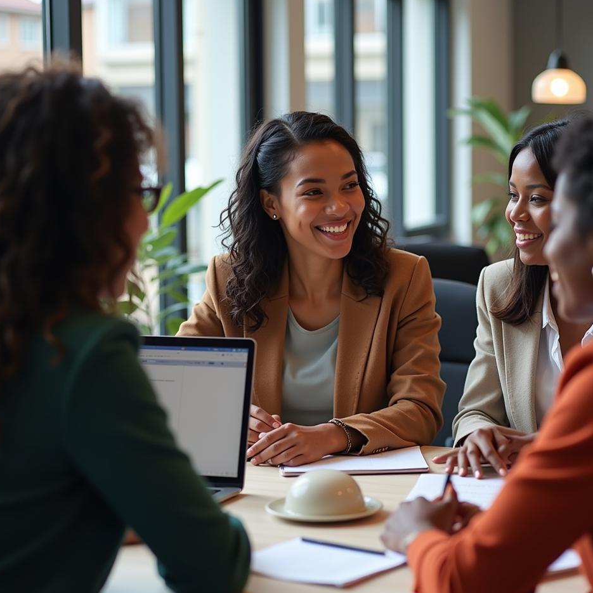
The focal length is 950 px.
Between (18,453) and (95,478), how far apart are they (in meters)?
0.09

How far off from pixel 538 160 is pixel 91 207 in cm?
133

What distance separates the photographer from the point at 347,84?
5364 millimetres

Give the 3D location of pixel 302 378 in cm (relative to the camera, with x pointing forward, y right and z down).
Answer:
(215, 1, 18)

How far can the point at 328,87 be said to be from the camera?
22.3 feet

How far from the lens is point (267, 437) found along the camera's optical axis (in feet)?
5.95

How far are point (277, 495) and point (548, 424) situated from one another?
676 mm

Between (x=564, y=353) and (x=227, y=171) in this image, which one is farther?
(x=227, y=171)

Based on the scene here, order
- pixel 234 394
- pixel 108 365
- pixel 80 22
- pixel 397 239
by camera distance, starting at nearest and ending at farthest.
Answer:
1. pixel 108 365
2. pixel 234 394
3. pixel 80 22
4. pixel 397 239

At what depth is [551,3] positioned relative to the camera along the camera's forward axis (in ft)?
22.3

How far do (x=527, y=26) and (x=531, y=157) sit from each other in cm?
524

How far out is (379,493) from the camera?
1.60m

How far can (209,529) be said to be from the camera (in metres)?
1.05

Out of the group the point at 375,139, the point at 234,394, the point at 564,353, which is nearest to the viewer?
the point at 234,394

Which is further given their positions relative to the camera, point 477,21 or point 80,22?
point 477,21

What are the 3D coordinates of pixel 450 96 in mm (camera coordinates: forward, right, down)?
(6567, 1058, -1377)

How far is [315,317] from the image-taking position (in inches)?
87.4

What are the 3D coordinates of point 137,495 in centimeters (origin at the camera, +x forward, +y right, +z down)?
(99, -17, 21)

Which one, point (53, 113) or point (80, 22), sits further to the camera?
point (80, 22)

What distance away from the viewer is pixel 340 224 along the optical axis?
2.20 metres

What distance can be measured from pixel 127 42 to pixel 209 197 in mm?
1659

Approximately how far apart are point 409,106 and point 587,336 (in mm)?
4689

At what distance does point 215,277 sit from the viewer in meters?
2.27
